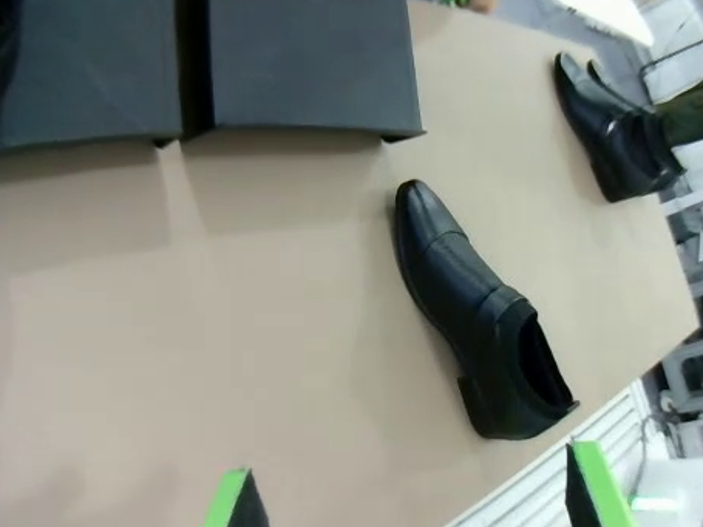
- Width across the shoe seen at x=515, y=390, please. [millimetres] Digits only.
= 80
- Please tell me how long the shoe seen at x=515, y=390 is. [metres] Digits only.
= 0.267
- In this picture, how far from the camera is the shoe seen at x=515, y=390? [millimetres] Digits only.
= 481
